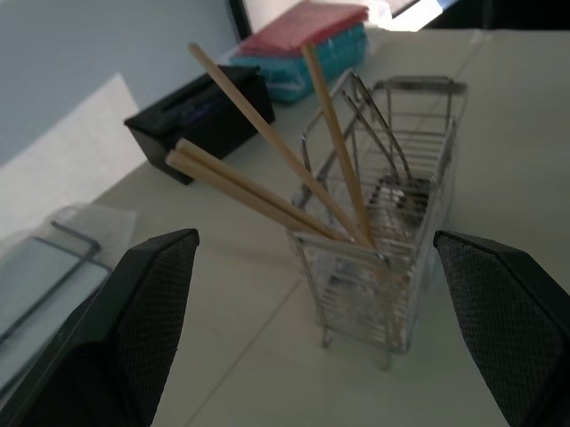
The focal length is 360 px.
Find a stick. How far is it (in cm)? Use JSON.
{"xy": [315, 187], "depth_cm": 20.5}
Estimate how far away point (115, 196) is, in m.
0.56
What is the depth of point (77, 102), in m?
0.68
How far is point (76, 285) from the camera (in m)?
0.44
